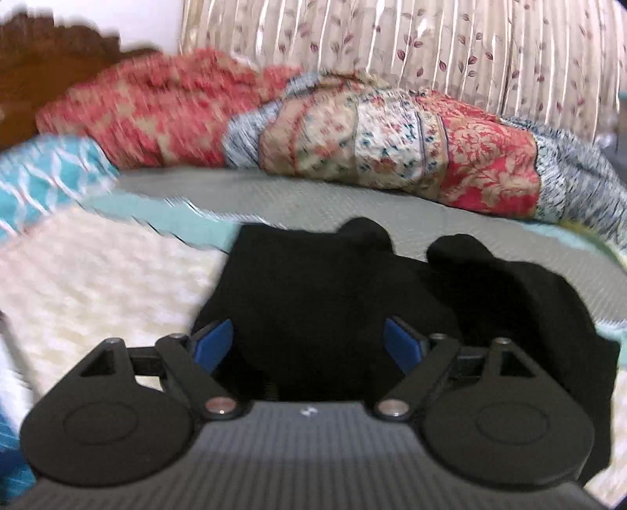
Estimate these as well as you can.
Question: What's the distance from my viewpoint to point (120,168)?
Answer: About 61.7 cm.

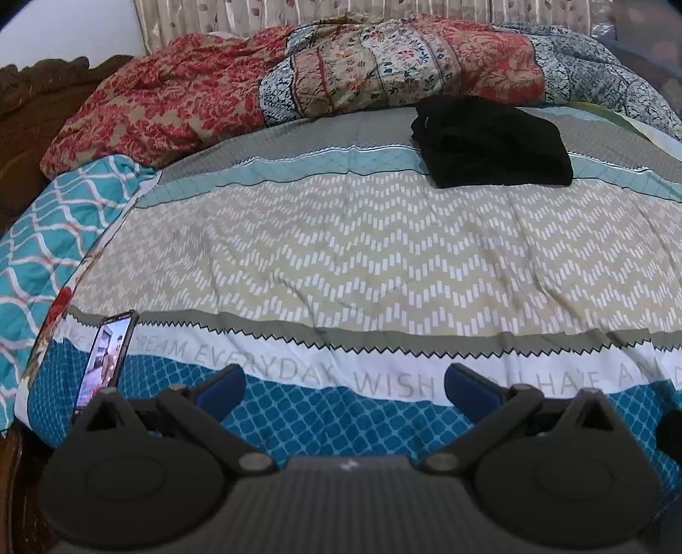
Question: What's the distance from my viewpoint to point (440,123)?
Answer: About 40.6 cm.

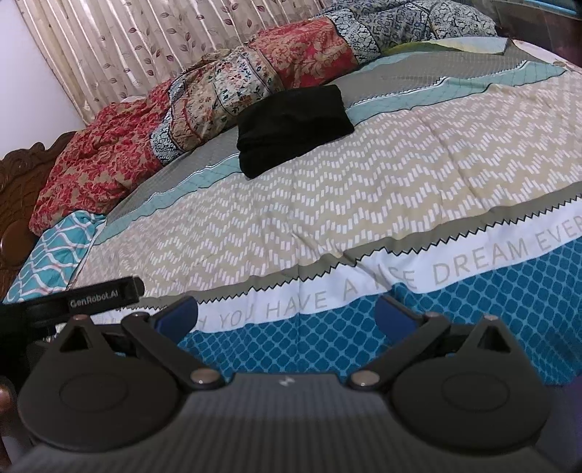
Question: What's the distance from my viewpoint to point (335,179)?
Answer: About 36.8 cm.

